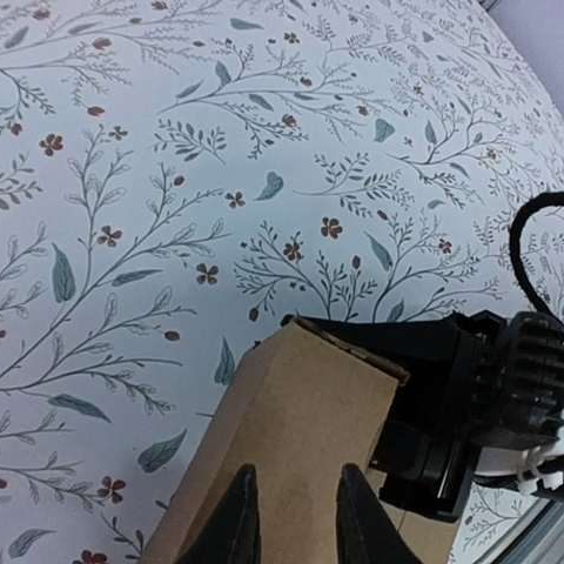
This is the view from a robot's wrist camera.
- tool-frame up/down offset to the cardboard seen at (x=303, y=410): 0.026 meters down
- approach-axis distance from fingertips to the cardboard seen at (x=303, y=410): 0.055 meters
